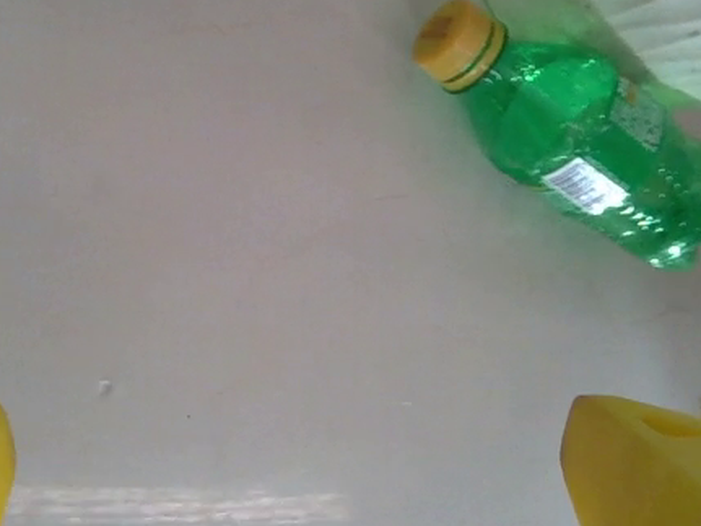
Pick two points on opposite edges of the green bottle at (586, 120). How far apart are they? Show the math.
Actual size ~ 5.2 cm
Endpoints: (530, 185), (623, 78)
Size in pixels = sqrt((623 - 530)**2 + (185 - 78)**2) = 142 px
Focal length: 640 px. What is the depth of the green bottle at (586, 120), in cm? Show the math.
Depth = focal length * actual size / size in pixels = 640 * 5.2 / 142 = 23.4 cm
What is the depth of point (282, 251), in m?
0.248
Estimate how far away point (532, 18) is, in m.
0.270
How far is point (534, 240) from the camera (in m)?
0.300
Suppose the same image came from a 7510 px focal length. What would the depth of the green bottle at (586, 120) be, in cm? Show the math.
Depth = focal length * actual size / size in pixels = 7510 * 5.2 / 142 = 275.0 cm
